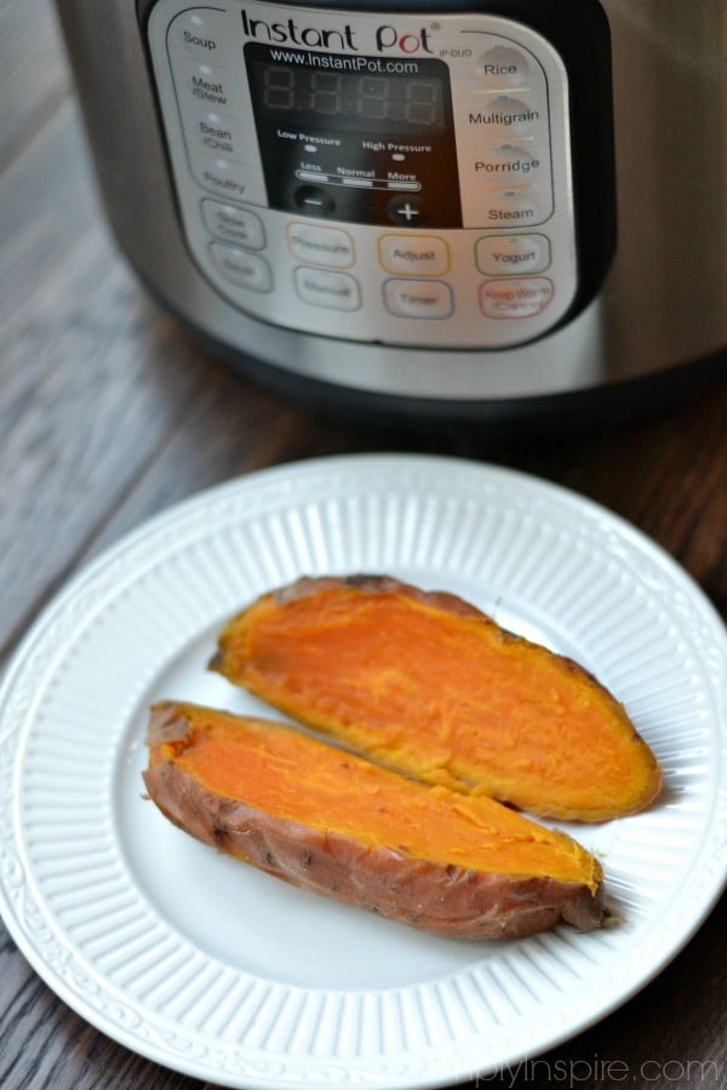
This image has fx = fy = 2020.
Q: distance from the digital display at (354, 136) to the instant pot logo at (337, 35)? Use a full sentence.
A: distance from the digital display at (354, 136) to the instant pot logo at (337, 35) is roughly 37 millimeters
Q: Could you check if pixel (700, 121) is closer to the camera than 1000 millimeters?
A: yep
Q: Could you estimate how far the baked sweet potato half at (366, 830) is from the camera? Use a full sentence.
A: Along the camera's viewing axis, the baked sweet potato half at (366, 830) is 627 millimeters out.
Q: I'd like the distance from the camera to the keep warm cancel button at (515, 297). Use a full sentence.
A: The z-distance from the camera to the keep warm cancel button at (515, 297) is 689 millimeters.
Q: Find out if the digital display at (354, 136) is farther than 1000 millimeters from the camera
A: nope
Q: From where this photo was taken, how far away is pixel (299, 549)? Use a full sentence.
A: The camera is separated from pixel (299, 549) by 738 millimeters.
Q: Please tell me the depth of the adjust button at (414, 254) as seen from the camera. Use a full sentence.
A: The z-distance from the camera to the adjust button at (414, 254) is 684 millimeters.
